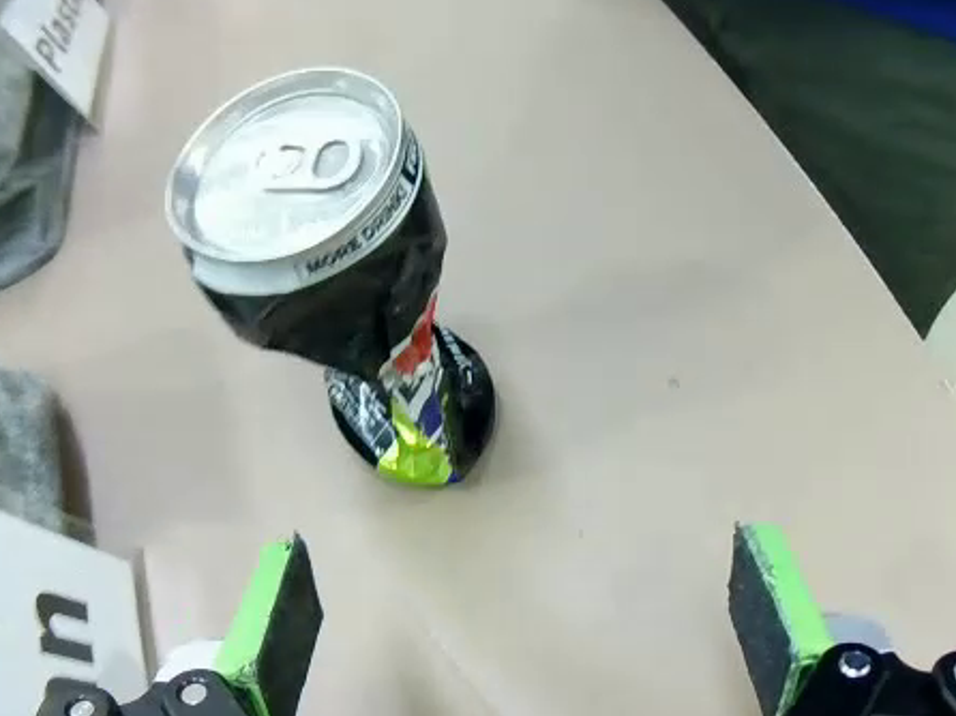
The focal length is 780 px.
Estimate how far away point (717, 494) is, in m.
0.240
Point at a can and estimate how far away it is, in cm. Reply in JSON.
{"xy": [301, 204], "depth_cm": 15.1}
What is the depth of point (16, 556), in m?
0.182
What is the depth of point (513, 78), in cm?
35.3
